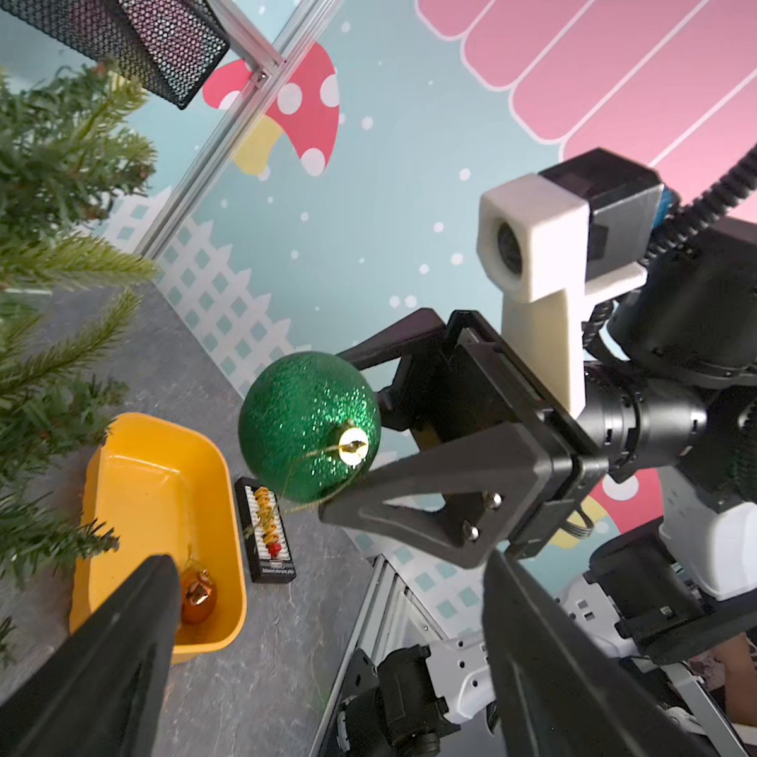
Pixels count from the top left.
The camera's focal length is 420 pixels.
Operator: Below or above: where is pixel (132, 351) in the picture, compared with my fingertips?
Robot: above
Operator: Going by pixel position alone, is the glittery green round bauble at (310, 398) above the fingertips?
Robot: yes
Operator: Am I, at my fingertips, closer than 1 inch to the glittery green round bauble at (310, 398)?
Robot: no
